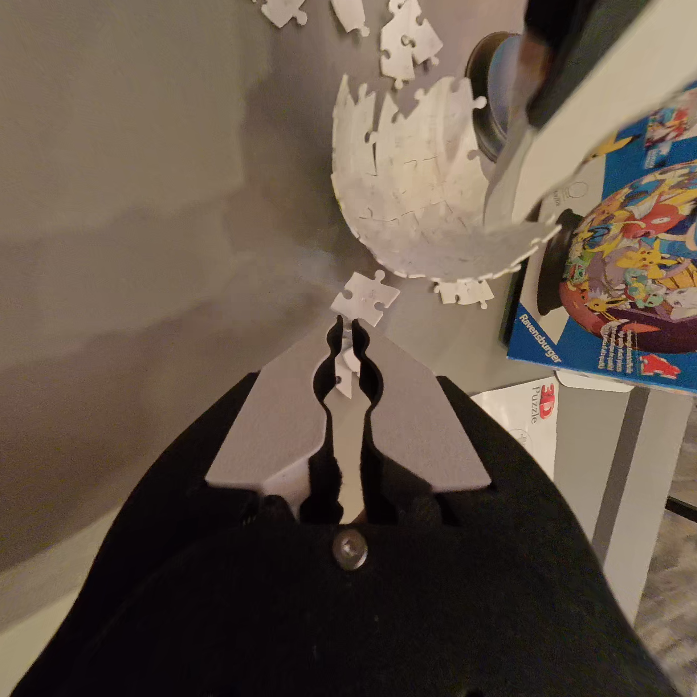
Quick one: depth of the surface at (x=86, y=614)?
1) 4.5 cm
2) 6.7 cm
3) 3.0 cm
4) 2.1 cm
1
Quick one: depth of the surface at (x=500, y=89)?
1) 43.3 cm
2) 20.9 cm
2
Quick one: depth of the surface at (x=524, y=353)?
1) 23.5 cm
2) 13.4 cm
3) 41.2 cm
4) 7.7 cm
1
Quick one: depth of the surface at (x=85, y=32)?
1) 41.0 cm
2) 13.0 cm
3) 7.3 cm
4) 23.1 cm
2
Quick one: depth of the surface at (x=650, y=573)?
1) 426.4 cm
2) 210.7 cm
2
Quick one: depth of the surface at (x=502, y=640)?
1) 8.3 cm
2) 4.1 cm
2
